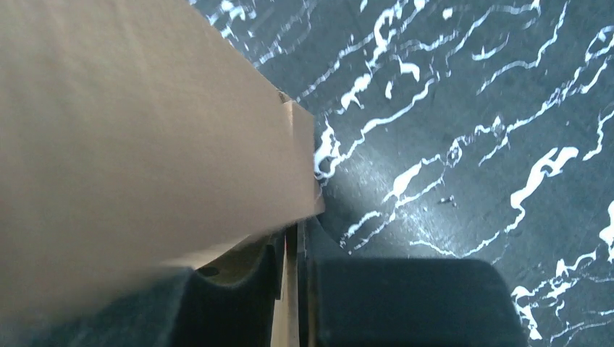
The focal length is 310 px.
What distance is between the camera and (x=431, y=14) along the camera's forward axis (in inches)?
8.70

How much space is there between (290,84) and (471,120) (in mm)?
128

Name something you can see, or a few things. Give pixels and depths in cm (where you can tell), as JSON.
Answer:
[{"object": "box", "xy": [131, 130]}, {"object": "counter", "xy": [471, 108], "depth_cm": 20.9}]

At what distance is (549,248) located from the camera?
0.192 metres

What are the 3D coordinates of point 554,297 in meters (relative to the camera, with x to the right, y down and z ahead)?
(0.150, 0.074, 0.189)

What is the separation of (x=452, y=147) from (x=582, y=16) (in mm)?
119

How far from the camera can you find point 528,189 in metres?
0.198

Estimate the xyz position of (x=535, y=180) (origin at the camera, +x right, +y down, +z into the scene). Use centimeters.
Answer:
(14.5, 0.2, 19.8)

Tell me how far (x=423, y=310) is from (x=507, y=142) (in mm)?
213

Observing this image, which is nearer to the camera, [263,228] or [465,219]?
[263,228]

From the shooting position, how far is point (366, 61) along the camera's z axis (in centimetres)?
22.6

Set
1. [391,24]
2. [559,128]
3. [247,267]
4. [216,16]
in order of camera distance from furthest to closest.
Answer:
[216,16]
[391,24]
[559,128]
[247,267]

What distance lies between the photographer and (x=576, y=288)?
18.7cm

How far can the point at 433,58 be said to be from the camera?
0.713ft

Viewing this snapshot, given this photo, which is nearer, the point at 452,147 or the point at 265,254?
the point at 265,254

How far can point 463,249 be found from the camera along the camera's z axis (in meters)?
0.200

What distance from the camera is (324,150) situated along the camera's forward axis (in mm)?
223

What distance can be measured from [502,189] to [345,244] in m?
0.107
